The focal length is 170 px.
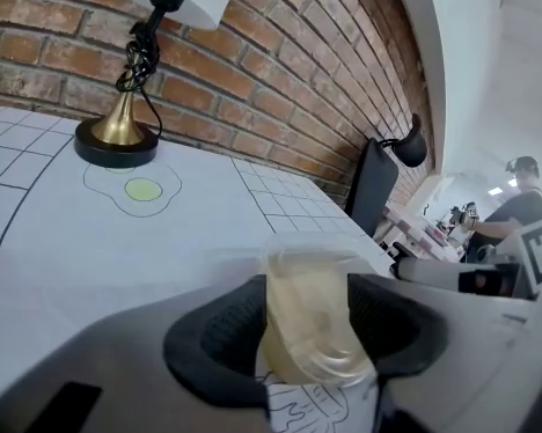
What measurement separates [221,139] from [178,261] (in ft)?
1.04

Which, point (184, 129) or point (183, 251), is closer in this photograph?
point (183, 251)

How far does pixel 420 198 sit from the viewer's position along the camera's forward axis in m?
1.88

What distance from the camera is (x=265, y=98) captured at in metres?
0.36

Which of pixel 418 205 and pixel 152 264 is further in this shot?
pixel 418 205

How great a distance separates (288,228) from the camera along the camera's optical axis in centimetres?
28.8

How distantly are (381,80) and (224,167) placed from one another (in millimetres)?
627

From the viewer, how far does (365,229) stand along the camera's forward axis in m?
0.75

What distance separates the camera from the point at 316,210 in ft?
1.31

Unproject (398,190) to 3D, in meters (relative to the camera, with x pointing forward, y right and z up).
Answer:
(1.370, 1.205, 0.220)

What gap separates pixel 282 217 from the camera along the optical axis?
12.05 inches

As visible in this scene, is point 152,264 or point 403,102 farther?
point 403,102

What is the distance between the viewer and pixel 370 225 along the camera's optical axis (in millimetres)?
770

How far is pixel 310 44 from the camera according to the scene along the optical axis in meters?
0.29

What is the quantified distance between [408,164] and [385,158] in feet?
0.53

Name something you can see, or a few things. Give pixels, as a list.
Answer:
- tray (306, 317)

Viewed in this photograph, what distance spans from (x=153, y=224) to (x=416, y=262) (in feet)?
0.89

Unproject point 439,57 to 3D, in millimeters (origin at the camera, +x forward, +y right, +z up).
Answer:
(288, 594, 569)
